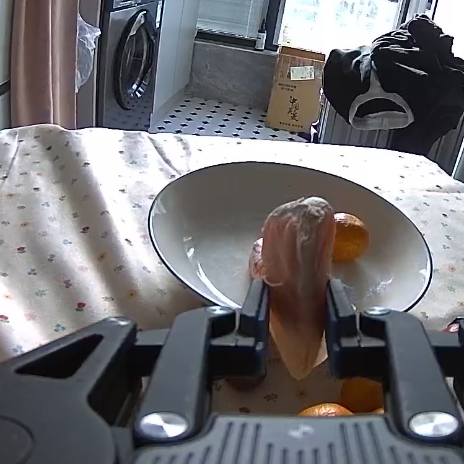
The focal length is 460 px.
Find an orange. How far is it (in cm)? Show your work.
Location: (350, 243)
Edges: (350, 261), (352, 214)
Size in the image = √((352 - 350)² + (261 - 214)²) = 47 px
Physical size ≈ 3.6 cm
Depth = focal length · physical size / size in the image = 460 · 3.6 / 47 = 35.2 cm
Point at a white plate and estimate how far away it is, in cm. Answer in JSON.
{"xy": [205, 218], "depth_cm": 36.2}
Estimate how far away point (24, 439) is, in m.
0.048
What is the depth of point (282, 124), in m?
2.594
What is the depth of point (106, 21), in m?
1.500
